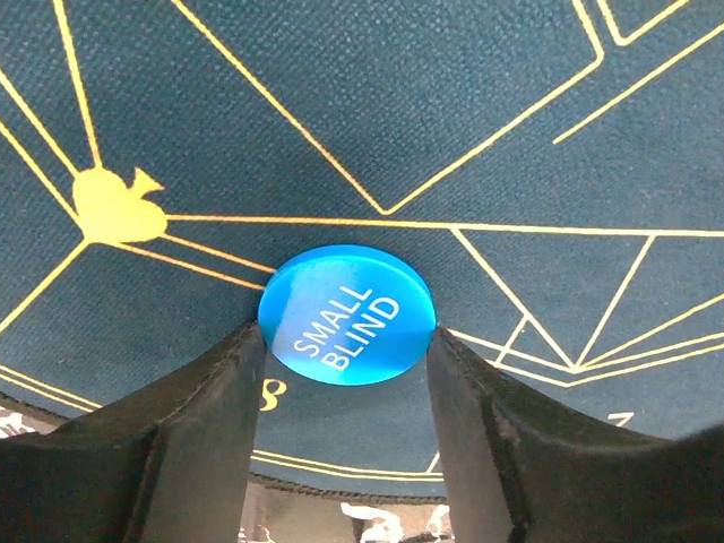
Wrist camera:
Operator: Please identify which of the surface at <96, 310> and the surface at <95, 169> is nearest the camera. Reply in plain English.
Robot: The surface at <96, 310> and the surface at <95, 169> differ in depth, and the closer of them is the surface at <95, 169>.
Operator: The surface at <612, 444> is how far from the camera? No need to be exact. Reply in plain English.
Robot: From where the picture was taken, the surface at <612, 444> is about 6 centimetres away.
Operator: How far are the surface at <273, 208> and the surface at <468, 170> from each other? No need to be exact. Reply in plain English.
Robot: As the crow flies, the surface at <273, 208> to the surface at <468, 170> is 5 centimetres.
